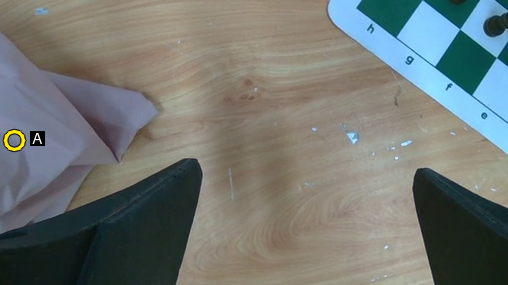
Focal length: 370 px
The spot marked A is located 13.5 centimeters from the end effector's fingertips.
